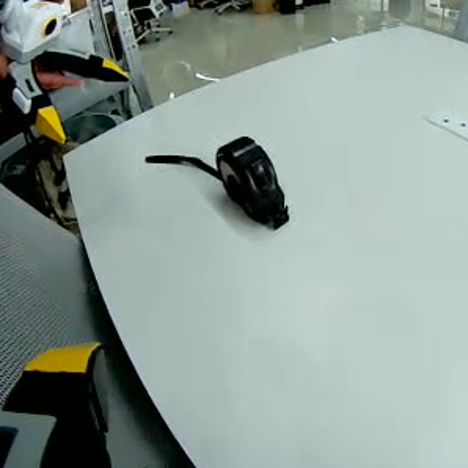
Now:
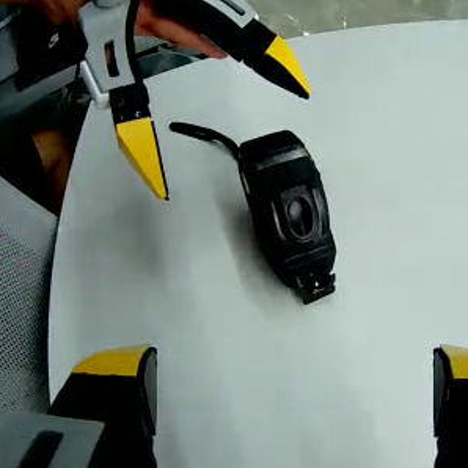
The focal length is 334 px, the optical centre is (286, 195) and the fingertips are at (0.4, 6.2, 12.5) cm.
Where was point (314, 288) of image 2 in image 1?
[277, 217]
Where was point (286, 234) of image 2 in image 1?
[257, 188]
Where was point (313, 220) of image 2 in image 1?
[270, 176]
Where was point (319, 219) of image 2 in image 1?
[272, 176]
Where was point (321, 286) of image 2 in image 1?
[281, 215]
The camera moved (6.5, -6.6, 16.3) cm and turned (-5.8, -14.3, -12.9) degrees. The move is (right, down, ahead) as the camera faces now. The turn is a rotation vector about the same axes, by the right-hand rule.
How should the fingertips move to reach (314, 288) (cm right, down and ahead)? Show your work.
In image 1: (277, 217)
Lens distortion: small
With the camera's turn undone = (277, 217) rotated by (5.8, 14.3, 12.9) degrees = (360, 190)
Parallax in y = 190 − 288 = -98 px
Pixels from centre = 190 − 195 = -5 px
Depth = (focal length × move down − pixels from centre × move ahead) ÷ parallax = (334 × (-6.6) − (-5) × 16.3) ÷ (-98) = (-2204.4 − (-81.5)) ÷ (-98) = -2122.9 ÷ (-98) = 21.7 cm
Right of the camera ≈ 1.8 cm
Down from the camera ≈ 6.2 cm
From the fingertips = (right, down, depth) − fingertips = (1.8, 6.2, 21.7) − (0.4, 6.2, 12.5) = (1.4, 0.0, 9.2) cm
If I closed now, would that point be between the fingertips? no
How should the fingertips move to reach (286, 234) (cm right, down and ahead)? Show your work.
In image 1: (257, 188)
Lens distortion: small
With the camera's turn undone = (257, 188) rotated by (5.8, 14.3, 12.9) degrees = (347, 157)
Parallax in y = 157 − 234 = -77 px
Pixels from centre = 157 − 195 = -38 px
Depth = (focal length × move down − pixels from centre × move ahead) ÷ parallax = (334 × (-6.6) − (-38) × 16.3) ÷ (-77) = (-2204.4 − (-619.4)) ÷ (-77) = -1585 ÷ (-77) = 20.6 cm
Right of the camera = (x − centre x) × depth ÷ focal length = (286 − 286) × 20.6 ÷ 334 = 0.0 cm
Down from the camera = (y − centre y) × depth ÷ focal length = (234 − 195) × 20.6 ÷ 334 = 2.4 cm
From the fingertips = (right, down, depth) − fingertips = (0.0, 2.4, 20.6) − (0.4, 6.2, 12.5) = (-0.4, -3.8, 8.1) cm
If I closed now, would that point be between the fingertips? no
